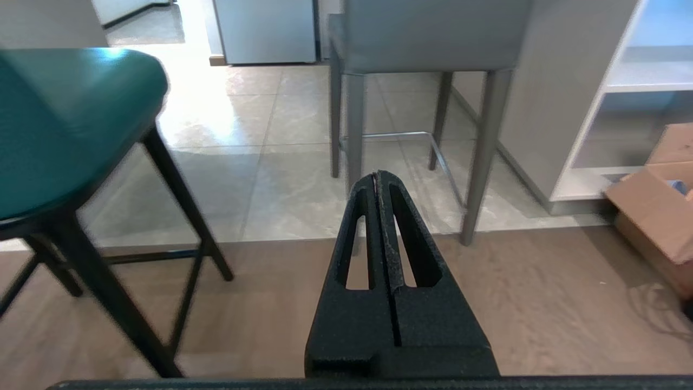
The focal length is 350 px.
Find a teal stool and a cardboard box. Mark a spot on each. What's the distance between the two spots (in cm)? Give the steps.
Teal stool: at (80, 93), depth ~ 43.5 cm
Cardboard box: at (653, 205), depth ~ 96.6 cm
Difference across the image ~ 119.6 cm
Depth difference = 96.6 - 43.5 = 53.1 cm
Total distance = sqrt(difference across the image**2 + depth difference**2) = sqrt(119.6**2 + 53.1**2) = 130.9 cm
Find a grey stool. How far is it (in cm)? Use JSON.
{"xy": [393, 36], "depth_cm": 71.1}
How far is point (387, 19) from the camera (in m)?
0.692
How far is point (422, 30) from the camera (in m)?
0.710
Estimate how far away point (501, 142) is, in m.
1.410
